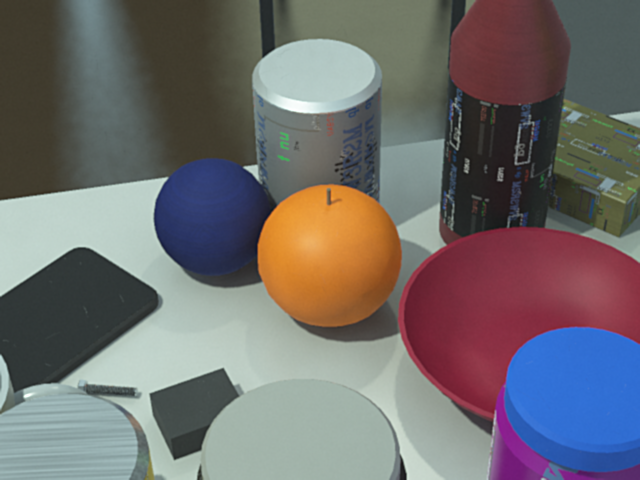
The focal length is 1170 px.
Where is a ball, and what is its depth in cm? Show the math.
Location: (211, 216)
Edges: (191, 271), (228, 160)
Size in pixels = √((228 − 191)² + (271 − 160)²) = 117 px
Physical size ≈ 6.7 cm
Distance from the camera = focal length × physical size ÷ size in pixels = 1170 × 6.7 ÷ 117 = 67.0 cm
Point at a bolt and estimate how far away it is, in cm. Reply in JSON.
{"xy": [107, 389], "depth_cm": 62.5}
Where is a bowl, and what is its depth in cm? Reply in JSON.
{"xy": [510, 304], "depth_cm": 67.0}
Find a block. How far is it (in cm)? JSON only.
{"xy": [191, 410], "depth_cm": 59.8}
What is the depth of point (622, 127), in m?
0.76
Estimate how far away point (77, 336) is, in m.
0.65
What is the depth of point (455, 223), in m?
0.70
